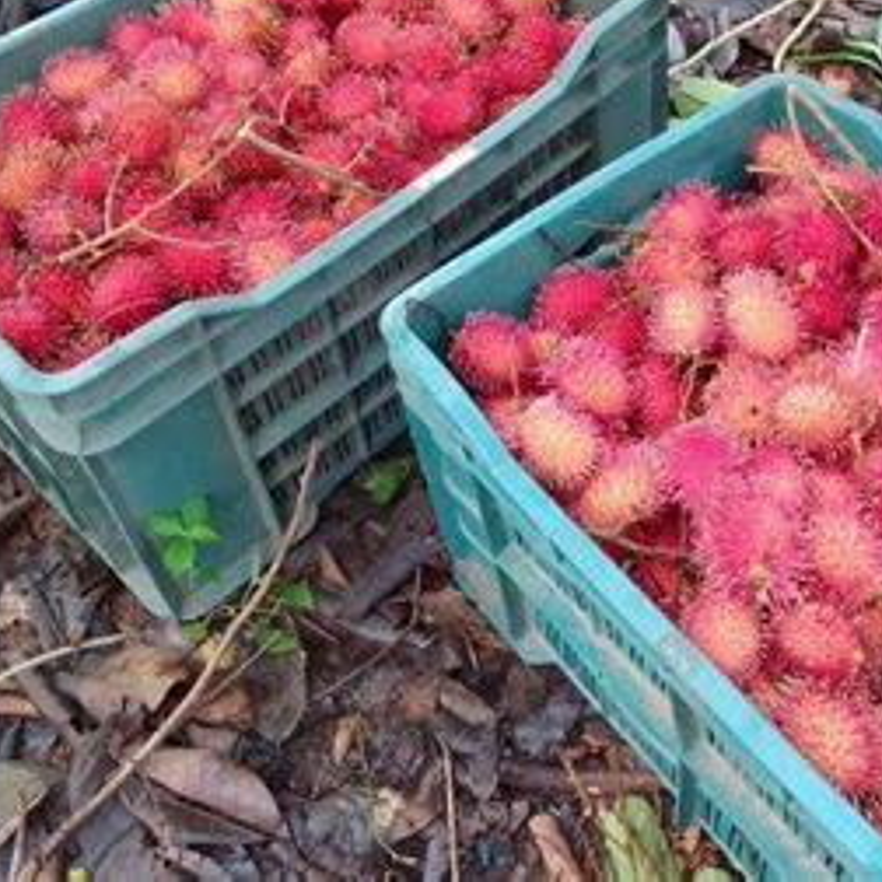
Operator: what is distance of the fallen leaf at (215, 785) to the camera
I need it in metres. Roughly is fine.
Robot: Around 1.2 m.
